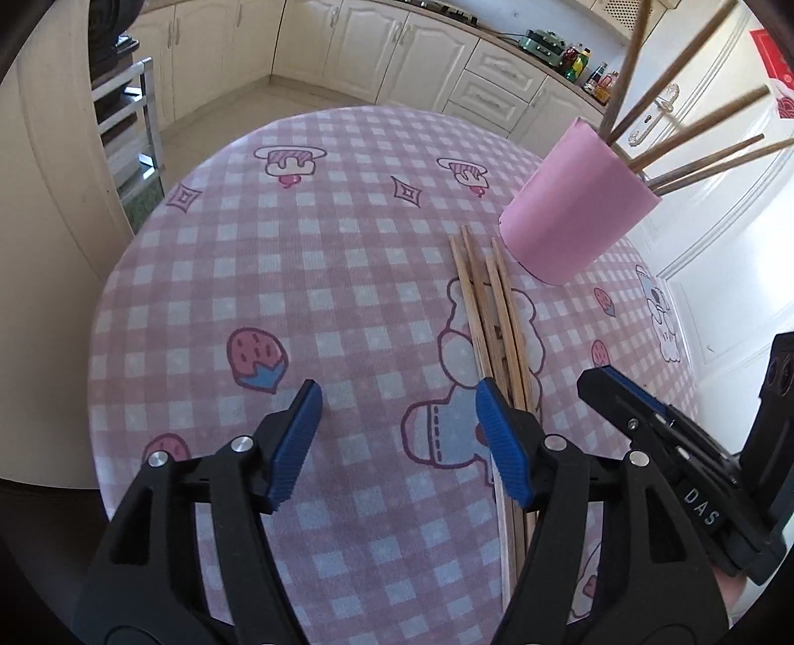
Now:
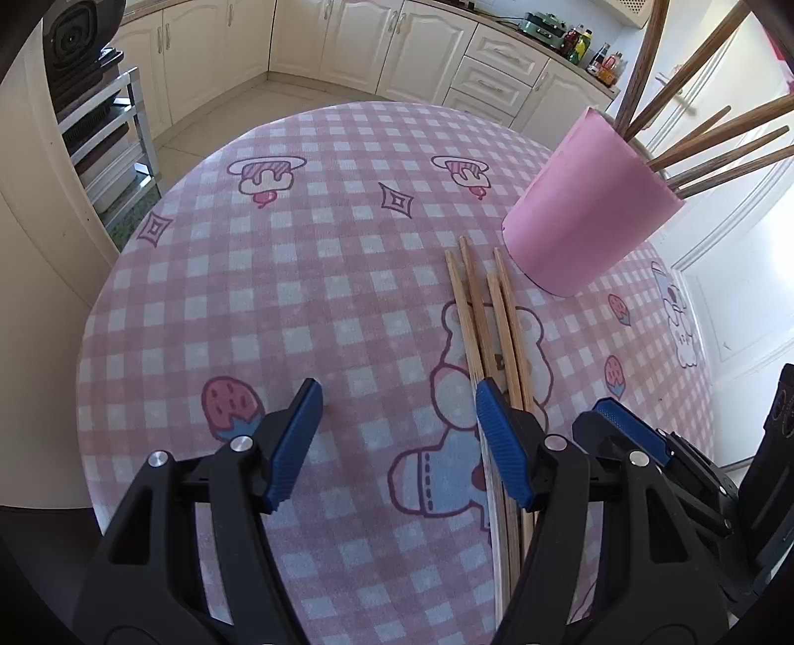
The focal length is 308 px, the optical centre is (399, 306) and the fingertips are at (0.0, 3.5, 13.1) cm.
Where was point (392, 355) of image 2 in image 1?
[404, 318]
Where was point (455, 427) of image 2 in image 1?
[460, 385]
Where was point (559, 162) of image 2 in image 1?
[549, 165]
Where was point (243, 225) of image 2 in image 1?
[270, 201]
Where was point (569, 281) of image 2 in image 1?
[558, 270]
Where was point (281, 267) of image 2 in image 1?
[305, 238]
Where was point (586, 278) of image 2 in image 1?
[573, 268]
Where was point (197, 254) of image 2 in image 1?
[226, 222]
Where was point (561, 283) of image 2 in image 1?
[550, 271]
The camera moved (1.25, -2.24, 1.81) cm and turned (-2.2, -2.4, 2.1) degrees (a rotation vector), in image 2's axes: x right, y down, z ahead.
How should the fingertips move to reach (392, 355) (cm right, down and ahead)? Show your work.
In image 1: (404, 318)
Lens distortion: small
With the camera's turn undone = (404, 318) rotated by (2.2, 2.4, -2.1) degrees = (417, 306)
Shift in y = 306 - 355 = -49 px
Pixels from centre = 306 - 306 = 0 px
Depth = (focal length · move down - pixels from centre · move ahead) / shift = (308 · (-2.24) - 0 · 1.81) / (-49) = (-689.92 - 0) / (-49) = -689.92 / (-49) = 14.1 cm
Right of the camera = (x - centre x) · depth / focal length = (392 - 399) · 14.1 / 308 = -0.3 cm
Down from the camera = (y - centre y) · depth / focal length = (355 - 306) · 14.1 / 308 = 2.2 cm
Offset = (right, down, depth) - fingertips = (-0.3, 2.2, 14.1) - (0.0, 3.5, 13.1) = (-0.3, -1.3, 1.0) cm
If I closed now, would that point be between the fingertips? maybe
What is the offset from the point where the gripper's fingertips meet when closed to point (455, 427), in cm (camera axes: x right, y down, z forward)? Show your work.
In image 1: (460, 385)
Lens distortion: too large to triangulate
Depth by eye ≈ 13.0 cm
Right of the camera ≈ 2.5 cm
Down from the camera ≈ 5.5 cm
Offset = (right, down, depth) - fingertips = (2.5, 5.5, 13.0) - (0.0, 3.5, 13.1) = (2.5, 2.0, -0.1) cm
If I closed now, would that point be between the fingertips? no
